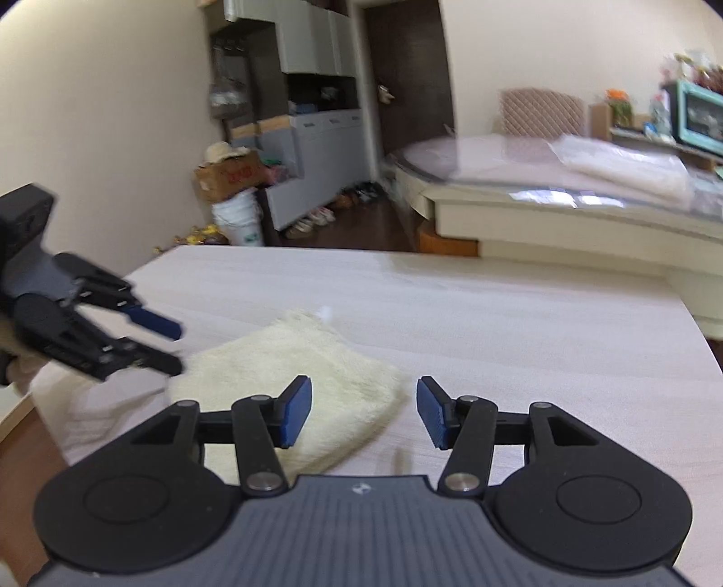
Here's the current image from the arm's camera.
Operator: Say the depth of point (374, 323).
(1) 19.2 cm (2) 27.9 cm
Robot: 2
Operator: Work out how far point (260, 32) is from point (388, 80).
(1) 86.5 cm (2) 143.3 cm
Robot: 2
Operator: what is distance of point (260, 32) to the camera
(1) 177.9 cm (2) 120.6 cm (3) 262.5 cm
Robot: 1
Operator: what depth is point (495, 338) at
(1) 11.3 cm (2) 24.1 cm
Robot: 2
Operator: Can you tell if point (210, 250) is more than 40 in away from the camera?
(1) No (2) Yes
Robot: 1
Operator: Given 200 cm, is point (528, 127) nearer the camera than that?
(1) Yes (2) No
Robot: 1
